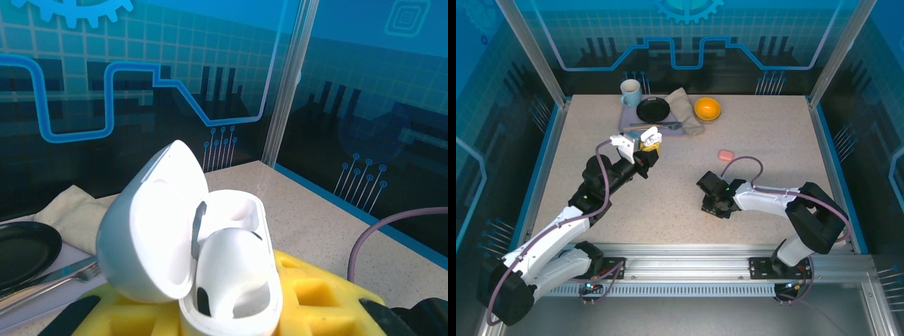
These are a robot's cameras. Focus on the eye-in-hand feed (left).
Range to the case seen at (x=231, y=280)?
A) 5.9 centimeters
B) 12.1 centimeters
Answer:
A
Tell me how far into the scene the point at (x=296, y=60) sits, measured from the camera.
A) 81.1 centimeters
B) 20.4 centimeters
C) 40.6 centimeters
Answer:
A
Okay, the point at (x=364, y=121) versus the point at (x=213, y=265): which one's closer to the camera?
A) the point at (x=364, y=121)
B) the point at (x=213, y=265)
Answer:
B
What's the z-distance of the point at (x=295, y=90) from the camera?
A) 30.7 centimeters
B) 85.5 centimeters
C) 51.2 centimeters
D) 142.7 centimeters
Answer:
B
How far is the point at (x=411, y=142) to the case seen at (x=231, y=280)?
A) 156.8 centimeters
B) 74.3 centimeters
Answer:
B
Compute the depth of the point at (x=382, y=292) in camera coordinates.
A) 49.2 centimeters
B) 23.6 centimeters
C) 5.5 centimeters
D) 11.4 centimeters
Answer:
A
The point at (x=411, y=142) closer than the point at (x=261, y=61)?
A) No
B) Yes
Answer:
B
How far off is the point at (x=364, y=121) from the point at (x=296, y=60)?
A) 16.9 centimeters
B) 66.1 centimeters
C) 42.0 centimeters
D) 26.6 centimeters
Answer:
D
